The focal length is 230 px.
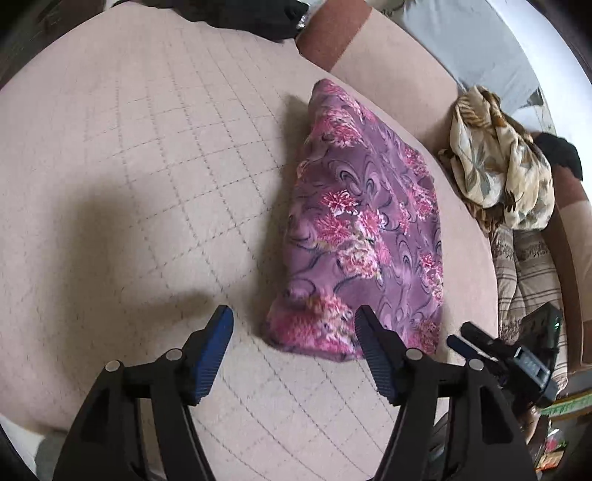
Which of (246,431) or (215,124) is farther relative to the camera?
(215,124)

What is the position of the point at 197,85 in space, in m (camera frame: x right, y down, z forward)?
(-0.112, -0.183, 0.196)

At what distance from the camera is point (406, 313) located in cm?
19.1

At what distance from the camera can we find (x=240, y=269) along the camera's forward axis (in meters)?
0.157

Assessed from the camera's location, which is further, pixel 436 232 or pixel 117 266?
pixel 436 232

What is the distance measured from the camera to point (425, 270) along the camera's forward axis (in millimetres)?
220

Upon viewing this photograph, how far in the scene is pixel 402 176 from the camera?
256 mm

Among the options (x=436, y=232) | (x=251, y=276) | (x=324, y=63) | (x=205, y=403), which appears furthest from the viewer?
(x=324, y=63)

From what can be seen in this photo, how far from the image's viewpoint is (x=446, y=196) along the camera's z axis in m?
0.453

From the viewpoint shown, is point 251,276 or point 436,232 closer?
point 251,276

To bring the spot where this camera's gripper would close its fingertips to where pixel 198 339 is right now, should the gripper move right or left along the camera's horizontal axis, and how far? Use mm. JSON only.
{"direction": "left", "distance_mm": 40}

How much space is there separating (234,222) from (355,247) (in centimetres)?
9.1

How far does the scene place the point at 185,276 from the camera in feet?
0.446

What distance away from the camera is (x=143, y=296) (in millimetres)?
117

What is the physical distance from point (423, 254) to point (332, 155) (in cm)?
14.8

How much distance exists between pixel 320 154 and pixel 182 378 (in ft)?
0.602

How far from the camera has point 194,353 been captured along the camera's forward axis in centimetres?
7.4

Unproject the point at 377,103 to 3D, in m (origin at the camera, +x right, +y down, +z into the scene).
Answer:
(0.206, -0.354, 0.464)

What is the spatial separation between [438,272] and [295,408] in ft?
0.701

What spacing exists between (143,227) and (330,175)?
0.143m

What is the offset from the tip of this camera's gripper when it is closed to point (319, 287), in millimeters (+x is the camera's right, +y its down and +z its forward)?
(16, -9, 9)

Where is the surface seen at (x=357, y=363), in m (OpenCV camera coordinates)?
(0.055, 0.103, 0.176)

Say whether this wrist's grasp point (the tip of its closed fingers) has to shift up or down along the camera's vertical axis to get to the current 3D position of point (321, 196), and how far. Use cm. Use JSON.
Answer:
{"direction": "up", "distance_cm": 7.1}

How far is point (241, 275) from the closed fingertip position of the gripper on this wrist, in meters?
0.047

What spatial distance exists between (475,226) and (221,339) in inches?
28.61

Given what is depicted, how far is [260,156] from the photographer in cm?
20.6

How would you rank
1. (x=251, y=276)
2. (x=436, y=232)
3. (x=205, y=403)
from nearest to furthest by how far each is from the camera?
(x=205, y=403) < (x=251, y=276) < (x=436, y=232)
